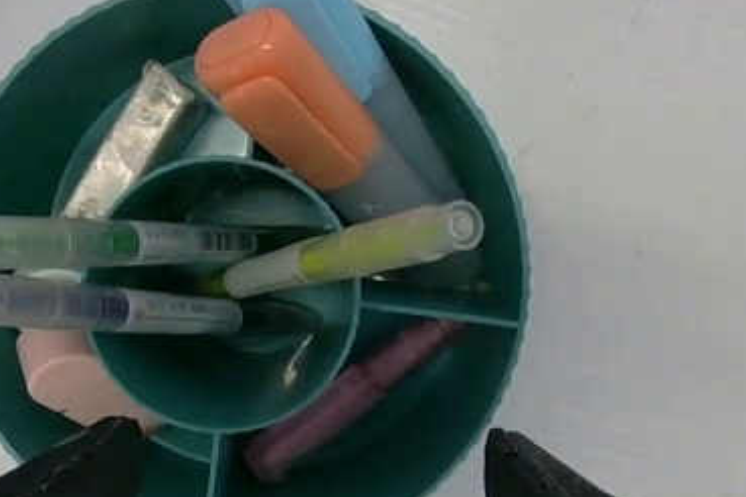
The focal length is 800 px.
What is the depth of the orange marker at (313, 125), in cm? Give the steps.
Real span: about 2.1 cm
Edges: (277, 156), (351, 93)
Span in the image = sqrt((351 - 277)^2 + (156 - 93)^2) = 97 px
Depth = focal length * real span / span in the image = 800 * 2.1 / 97 = 17.3 cm
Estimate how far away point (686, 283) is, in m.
0.295
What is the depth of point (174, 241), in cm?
18.3
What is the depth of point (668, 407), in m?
0.303
